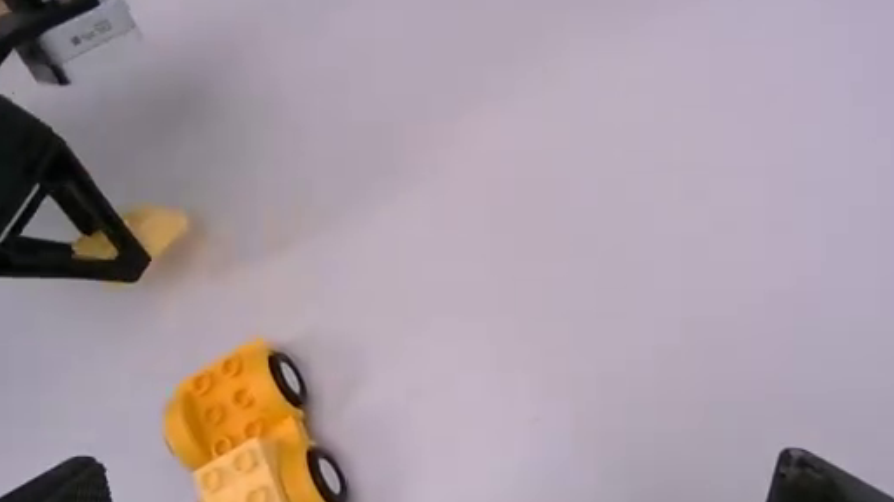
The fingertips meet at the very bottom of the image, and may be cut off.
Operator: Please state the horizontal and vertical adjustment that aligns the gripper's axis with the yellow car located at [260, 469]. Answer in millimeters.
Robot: Left: 71 mm and down: 129 mm
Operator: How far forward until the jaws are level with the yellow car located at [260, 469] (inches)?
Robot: Around 5.4 in
